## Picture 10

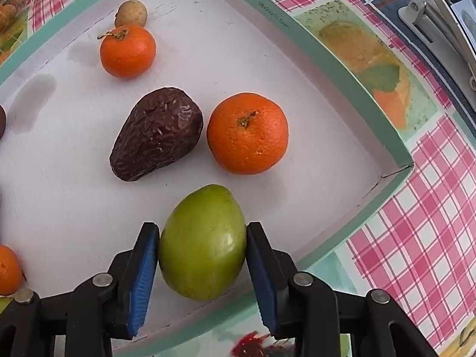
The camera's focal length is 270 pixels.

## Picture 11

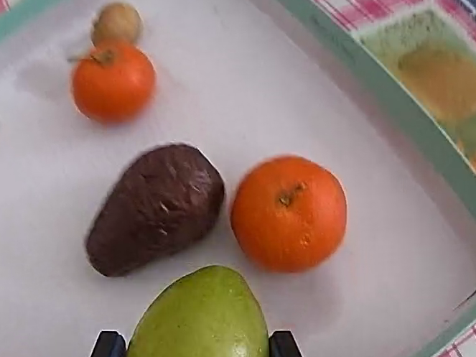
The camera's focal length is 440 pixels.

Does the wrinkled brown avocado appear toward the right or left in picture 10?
Left.
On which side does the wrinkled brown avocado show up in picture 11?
Left.
